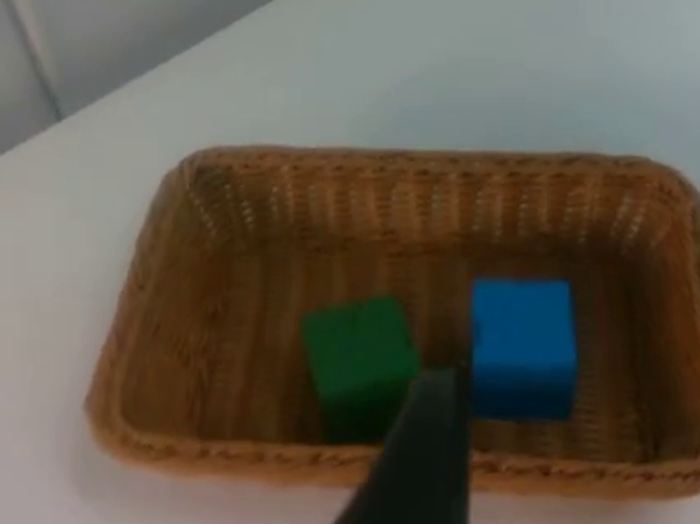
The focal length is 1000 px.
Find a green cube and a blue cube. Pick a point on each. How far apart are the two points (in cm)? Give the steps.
Green cube: pixel (360, 347), depth ≈ 48.0 cm
Blue cube: pixel (525, 347), depth ≈ 47.9 cm
Difference across the image ≈ 7.8 cm
Depth difference = 48.0 − 47.9 = 0.1 cm
Straight-line distance = √(difference across the image² + depth difference²) = √(7.8² + 0.1²) = 7.8 cm
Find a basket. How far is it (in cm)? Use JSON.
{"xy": [262, 235], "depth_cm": 58.6}
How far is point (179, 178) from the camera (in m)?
0.55
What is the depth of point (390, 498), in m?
0.09
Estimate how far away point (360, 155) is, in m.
0.56
